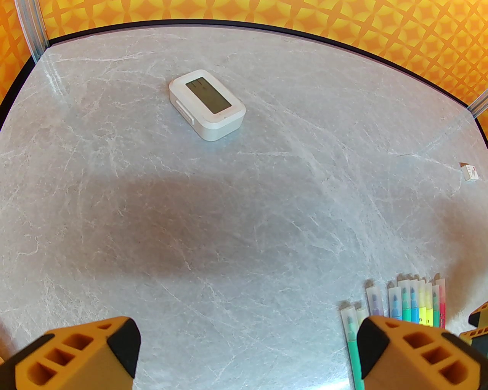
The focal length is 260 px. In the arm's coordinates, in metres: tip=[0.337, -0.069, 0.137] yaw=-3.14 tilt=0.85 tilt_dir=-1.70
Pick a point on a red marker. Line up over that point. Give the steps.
Red marker: at (441, 282)
Going straight down, the gripper lands at: (207, 309)
Gap right in the image: about 0.316 m
Gap up in the image: about -0.004 m
Image right, in the arm's axes = (cos(yaw), sin(yaw)) = (cos(-3.14), sin(-3.14)) = (-1.000, -0.002)
Image up, in the arm's axes = (-sin(yaw), cos(yaw)) = (0.002, -1.000)
Move = gap right * image right + gap up * image up = 0.316 * (-1.000, -0.002) + (-0.004) * (0.002, -1.000) = (-0.316, 0.003) m
New position = tip + move = (0.337, -0.069) + (-0.316, 0.003) = (0.021, -0.066) m
Length of the move = sqrt((-0.316)^2 + 0.003^2) = 0.316 m
Lined up already (within 0.02 m)? 0.316 >= 0.02, so no
